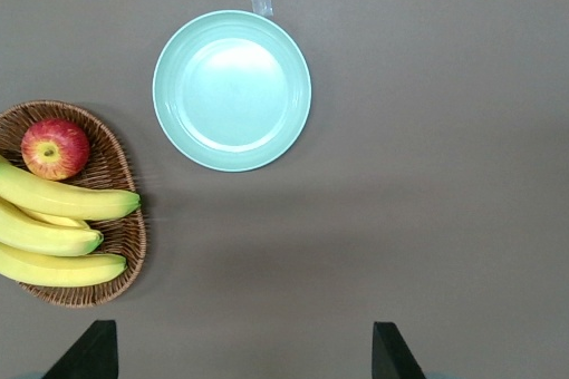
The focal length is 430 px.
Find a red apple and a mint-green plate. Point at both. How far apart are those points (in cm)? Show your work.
Red apple: at (55, 145), depth ≈ 50.9 cm
Mint-green plate: at (231, 89), depth ≈ 55.1 cm
Difference in the image plane ≈ 21.7 cm
Depth difference = 55.1 − 50.9 = 4.2 cm
Total distance = √(difference in the image plane² + depth difference²) = √(21.7² + 4.2²) = 22.1 cm
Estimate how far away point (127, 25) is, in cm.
54.7
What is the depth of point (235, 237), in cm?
59.1
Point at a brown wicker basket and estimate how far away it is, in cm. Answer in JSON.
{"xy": [107, 171], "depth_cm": 56.6}
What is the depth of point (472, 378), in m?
0.616
